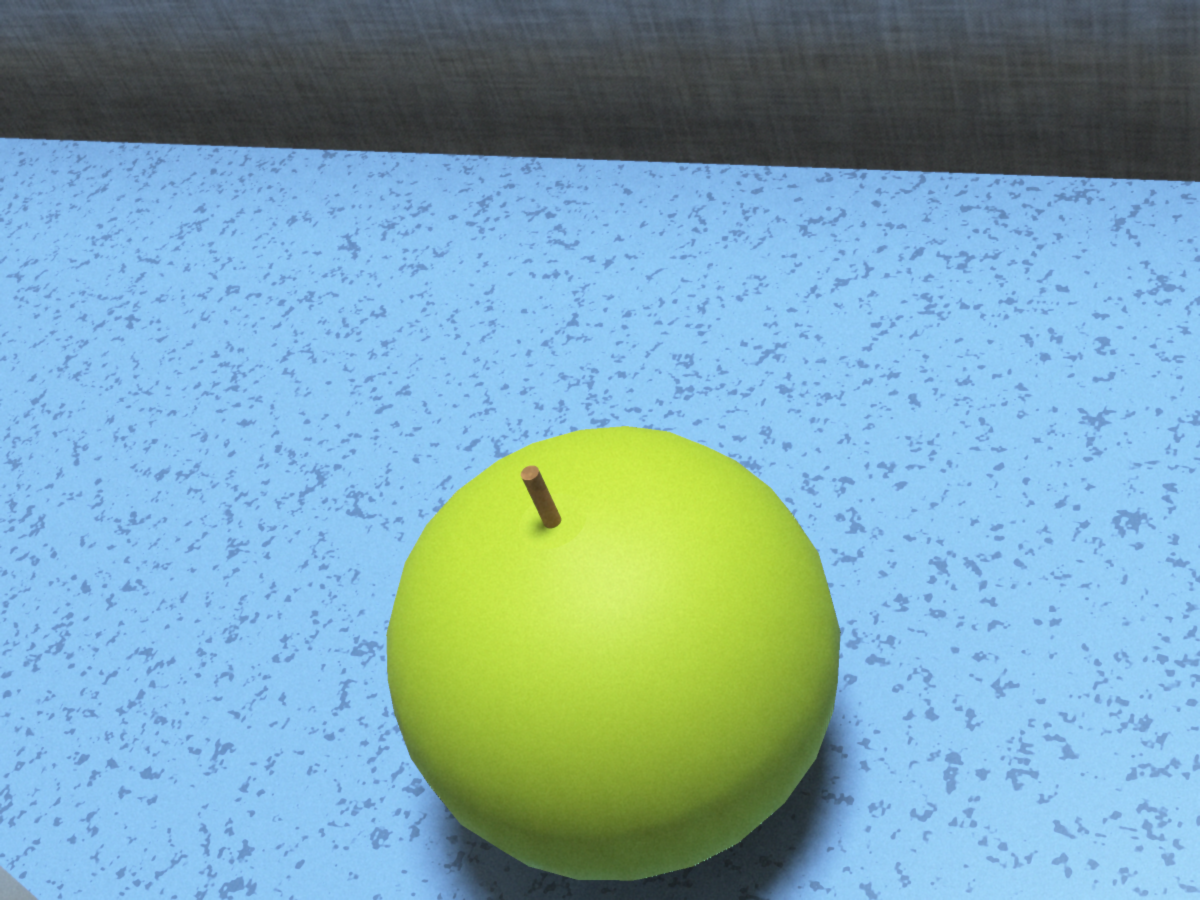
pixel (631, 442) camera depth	0.24 m
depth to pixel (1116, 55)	0.35 m
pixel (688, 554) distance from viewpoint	0.22 m
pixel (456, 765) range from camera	0.22 m
